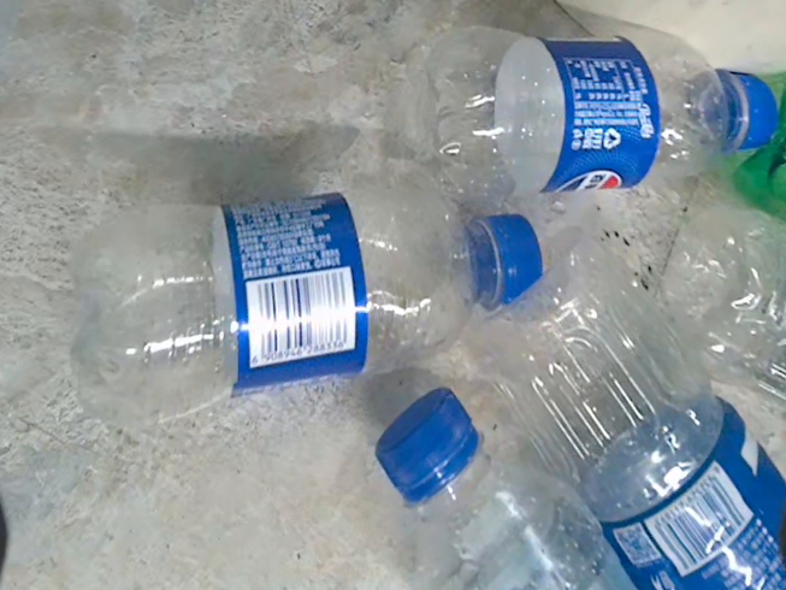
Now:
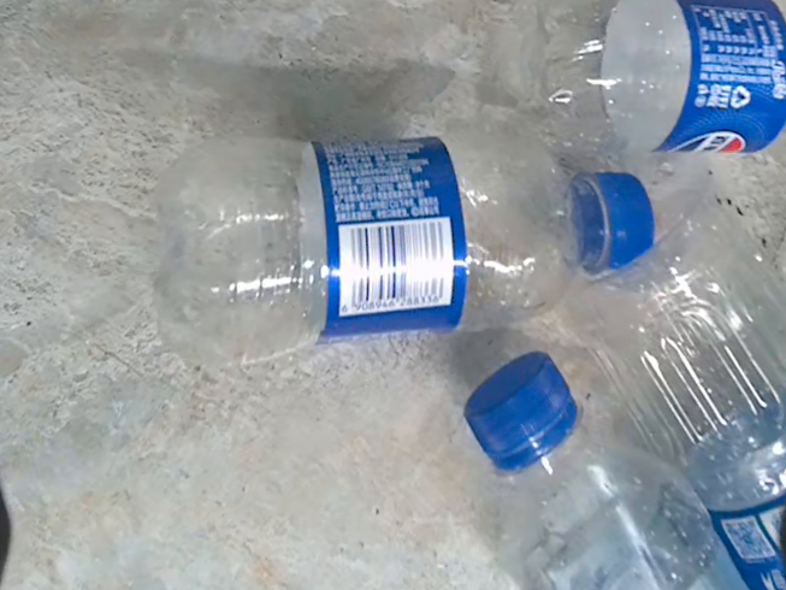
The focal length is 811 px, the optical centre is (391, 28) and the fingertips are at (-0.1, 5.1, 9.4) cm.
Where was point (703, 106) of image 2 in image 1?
[579, 149]
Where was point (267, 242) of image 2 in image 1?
[182, 304]
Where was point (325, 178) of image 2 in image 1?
[233, 238]
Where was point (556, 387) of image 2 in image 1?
[457, 418]
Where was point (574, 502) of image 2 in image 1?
[486, 529]
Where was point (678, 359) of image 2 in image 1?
[565, 383]
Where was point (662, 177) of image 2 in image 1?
[554, 215]
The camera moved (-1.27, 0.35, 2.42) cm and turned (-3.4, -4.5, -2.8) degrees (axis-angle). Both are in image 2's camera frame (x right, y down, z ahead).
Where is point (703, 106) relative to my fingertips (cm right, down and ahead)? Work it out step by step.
Same point in image 1: (579, 149)
Lens distortion: small
Without the rotation = (579, 149) rotated by (3.4, 4.5, 2.8) degrees = (641, 113)
Shift in x = 641 − 703 = -62 px
Pixels from centre = 641 − 391 = 250 px
Depth = (focal length × move right − pixels from centre × move ahead) ÷ shift = (811 × (-1.27) − 250 × 2.42) ÷ (-62) = (-1029.97 − 605) ÷ (-62) = -1634.97 ÷ (-62) = 26.4 cm
Right of the camera = (x − centre x) × depth ÷ focal length = (703 − 391) × 26.4 ÷ 811 = 10.2 cm
Down from the camera = (y − centre y) × depth ÷ focal length = (106 − 28) × 26.4 ÷ 811 = 2.5 cm
Offset = (right, down, depth) − fingertips = (10.2, 2.5, 26.4) − (-0.1, 5.1, 9.4) = (10.3, -2.6, 17.0) cm
Between the fingers? no
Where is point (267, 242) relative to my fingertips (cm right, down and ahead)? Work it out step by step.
Same point in image 1: (182, 304)
Lens distortion: small
Without the rotation = (182, 304) rotated by (3.4, 4.5, 2.8) degrees = (240, 238)
Shift in x = 240 − 267 = -27 px
Pixels from centre = 240 − 391 = -151 px
Depth = (focal length × move right − pixels from centre × move ahead) ÷ shift = (811 × (-1.27) − (-151) × 2.42) ÷ (-27) = (-1029.97 − (-365.42)) ÷ (-27) = -664.55 ÷ (-27) = 24.6 cm
Right of the camera ≈ -3.7 cm
Down from the camera ≈ 6.1 cm
Offset = (right, down, depth) − fingertips = (-3.7, 6.1, 24.6) − (-0.1, 5.1, 9.4) = (-3.6, 1.0, 15.2) cm
Between the fingers? no
